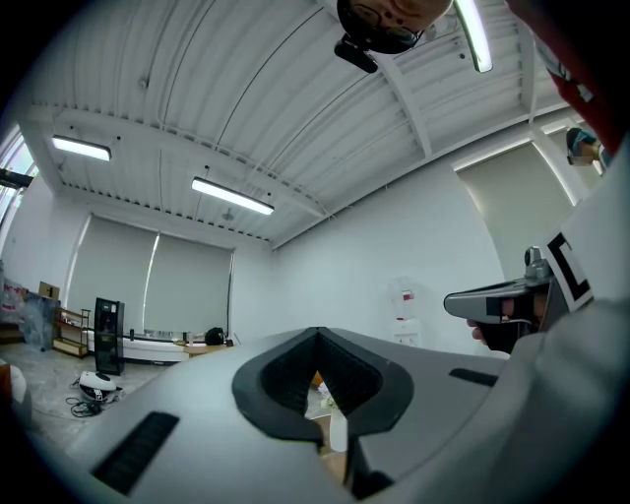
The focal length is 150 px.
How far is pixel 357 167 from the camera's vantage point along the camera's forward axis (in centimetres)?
181.9

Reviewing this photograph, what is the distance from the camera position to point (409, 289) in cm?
133.8

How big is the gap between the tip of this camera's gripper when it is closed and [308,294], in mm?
2581

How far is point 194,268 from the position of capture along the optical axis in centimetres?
242.8

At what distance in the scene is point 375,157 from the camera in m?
1.649

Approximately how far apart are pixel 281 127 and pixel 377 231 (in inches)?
67.95

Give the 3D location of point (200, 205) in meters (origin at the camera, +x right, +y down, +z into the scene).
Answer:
(-2.165, -0.907, 2.319)

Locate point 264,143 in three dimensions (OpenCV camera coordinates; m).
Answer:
(-0.590, -1.269, 1.434)

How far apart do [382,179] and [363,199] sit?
16.98 inches

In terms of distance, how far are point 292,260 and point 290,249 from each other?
275mm

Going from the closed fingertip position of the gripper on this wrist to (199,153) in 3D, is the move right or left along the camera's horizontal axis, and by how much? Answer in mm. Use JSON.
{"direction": "left", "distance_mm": 1293}

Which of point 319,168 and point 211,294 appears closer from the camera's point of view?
point 319,168

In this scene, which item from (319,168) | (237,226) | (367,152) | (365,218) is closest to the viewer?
(367,152)

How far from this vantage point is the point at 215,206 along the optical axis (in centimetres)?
239.8

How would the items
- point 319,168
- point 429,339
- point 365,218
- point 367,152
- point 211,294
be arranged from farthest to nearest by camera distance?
point 211,294 → point 365,218 → point 319,168 → point 367,152 → point 429,339

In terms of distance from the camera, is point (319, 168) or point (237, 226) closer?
point (319, 168)

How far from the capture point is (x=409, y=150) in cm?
147.9

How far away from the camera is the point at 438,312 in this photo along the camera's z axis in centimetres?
124.7

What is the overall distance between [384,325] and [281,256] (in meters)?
2.602

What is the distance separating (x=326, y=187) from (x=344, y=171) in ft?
1.274

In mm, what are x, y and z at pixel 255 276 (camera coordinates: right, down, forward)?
(-1347, 509, 3177)

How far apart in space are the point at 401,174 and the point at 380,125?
2.365 ft

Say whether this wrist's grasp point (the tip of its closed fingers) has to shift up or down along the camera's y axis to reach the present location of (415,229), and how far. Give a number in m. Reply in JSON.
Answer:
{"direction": "up", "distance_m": 0.338}

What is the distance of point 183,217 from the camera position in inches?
93.58

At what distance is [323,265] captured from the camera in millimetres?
2499

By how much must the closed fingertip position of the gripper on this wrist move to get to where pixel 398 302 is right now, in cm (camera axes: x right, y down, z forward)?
(83.9, 45.5, 127.0)

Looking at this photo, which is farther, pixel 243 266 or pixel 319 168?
pixel 243 266
